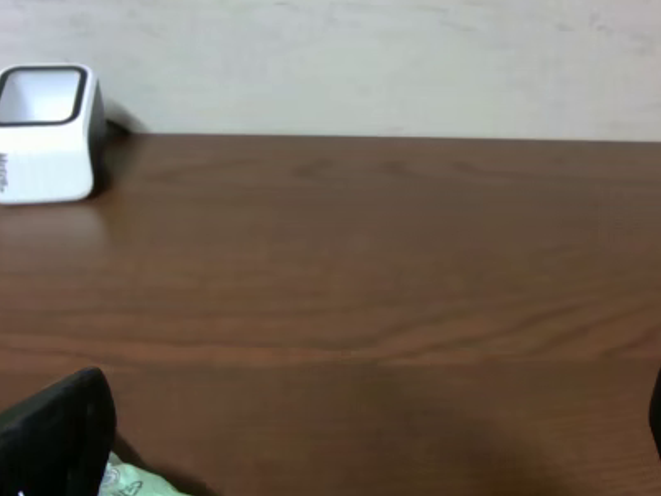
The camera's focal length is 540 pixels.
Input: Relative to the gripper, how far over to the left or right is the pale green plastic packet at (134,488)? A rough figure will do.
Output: 9 cm left
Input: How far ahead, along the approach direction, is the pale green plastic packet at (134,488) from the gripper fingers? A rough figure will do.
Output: About 7 cm
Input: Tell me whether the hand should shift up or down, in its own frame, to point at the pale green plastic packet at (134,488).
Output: Down
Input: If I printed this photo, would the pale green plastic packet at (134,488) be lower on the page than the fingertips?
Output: Yes
